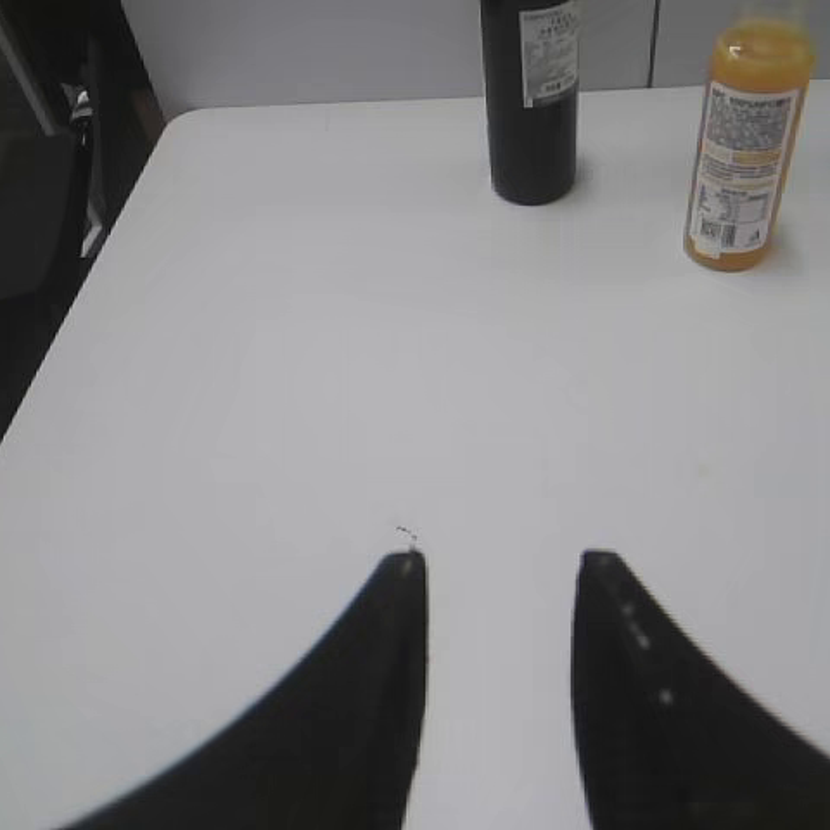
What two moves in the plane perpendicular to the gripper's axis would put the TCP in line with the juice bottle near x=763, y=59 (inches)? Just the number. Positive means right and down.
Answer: [5.2, -3.1]
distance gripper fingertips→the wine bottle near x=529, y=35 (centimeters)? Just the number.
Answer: 43.5
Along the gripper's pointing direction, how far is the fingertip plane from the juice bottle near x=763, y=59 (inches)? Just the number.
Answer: 13.6
